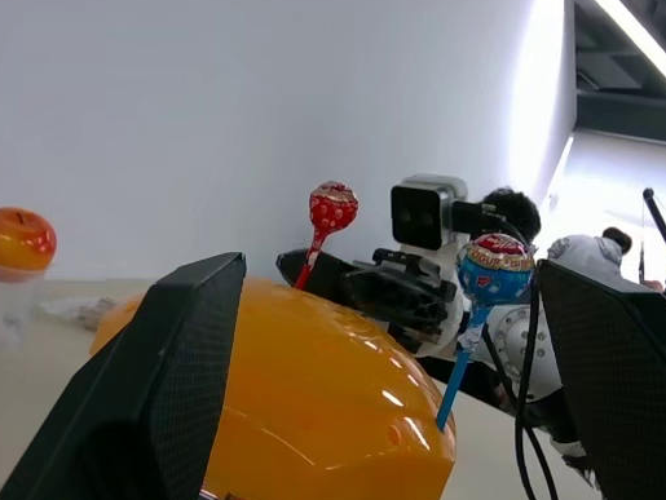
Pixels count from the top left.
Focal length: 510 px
The picture puts the point at x=554, y=319 at a depth of 0.098 metres.
The distance between the lens and the point at x=618, y=333 is 0.072 metres.
The distance from the point at x=618, y=333 to the point at x=299, y=448 is 0.090 metres.
The range from the camera to the point at x=299, y=448 is 0.135 metres.
Looking through the camera, the point at x=552, y=295 is about 0.099 metres away.
